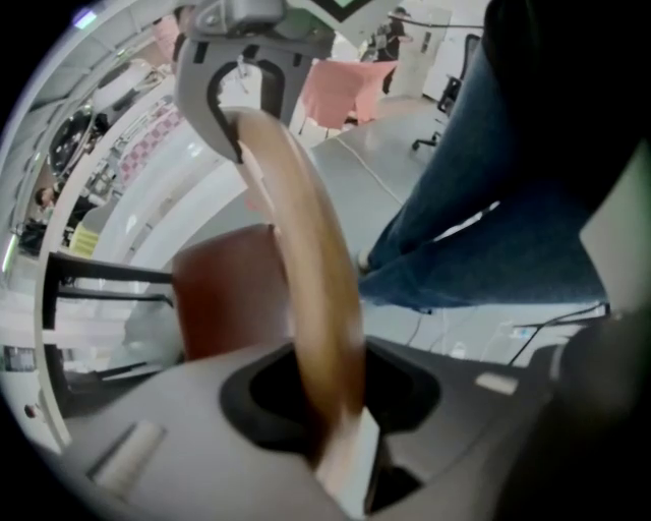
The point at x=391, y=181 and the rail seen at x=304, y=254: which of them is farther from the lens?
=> The point at x=391, y=181 lies farther out.
